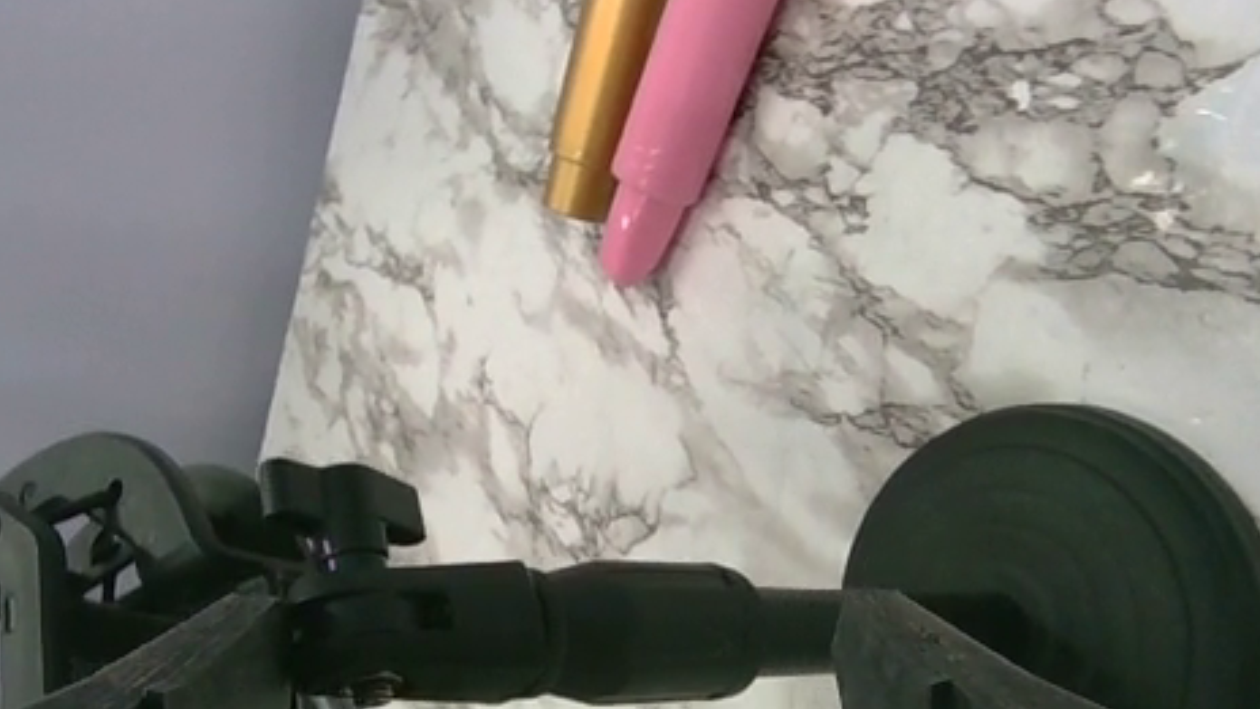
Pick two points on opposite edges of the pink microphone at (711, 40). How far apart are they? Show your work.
True size ~ 3.2 cm
Edges: (661, 21), (754, 58)
Size in the image = sqrt((754 - 661)**2 + (58 - 21)**2) = 100 px
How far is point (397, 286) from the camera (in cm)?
57.0
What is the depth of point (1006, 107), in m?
0.28
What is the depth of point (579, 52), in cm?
38.2
